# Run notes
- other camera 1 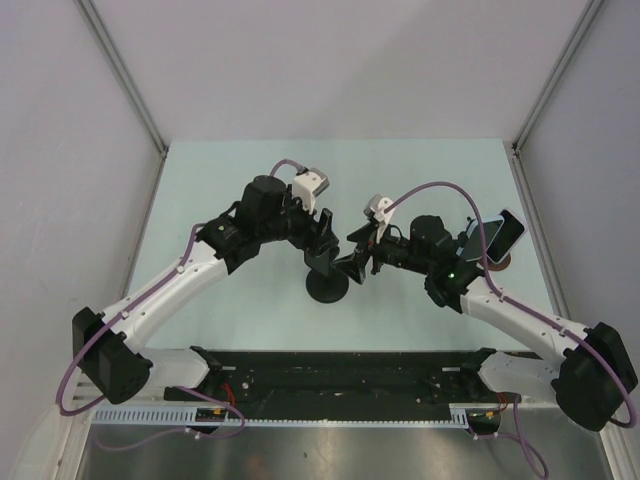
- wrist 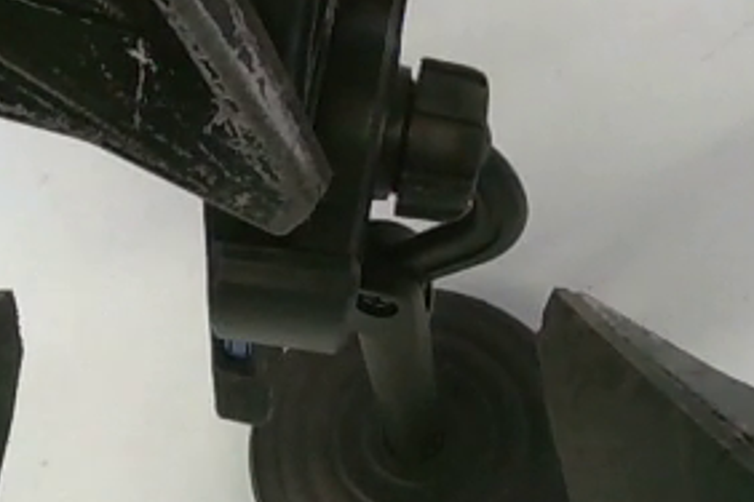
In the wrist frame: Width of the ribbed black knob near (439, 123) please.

Something like 1.5 cm.

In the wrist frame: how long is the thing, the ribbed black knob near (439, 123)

It comes to about 2.6 cm.

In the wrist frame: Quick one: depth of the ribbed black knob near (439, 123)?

Depth: 16.7 cm.

